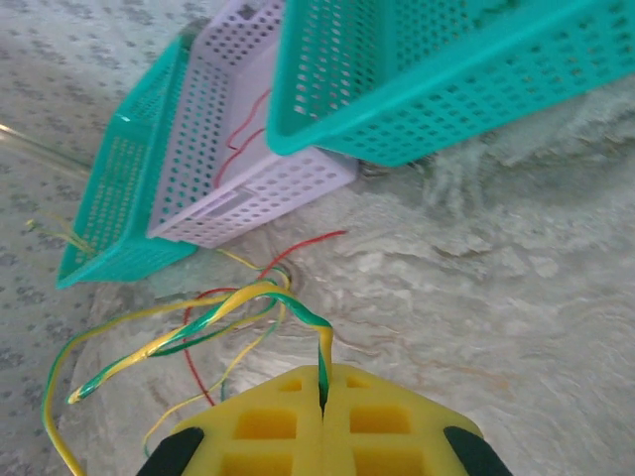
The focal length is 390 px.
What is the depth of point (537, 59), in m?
0.19
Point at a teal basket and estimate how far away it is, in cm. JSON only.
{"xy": [342, 76], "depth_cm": 32.9}
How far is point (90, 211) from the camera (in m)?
0.63
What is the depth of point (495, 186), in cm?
25.5
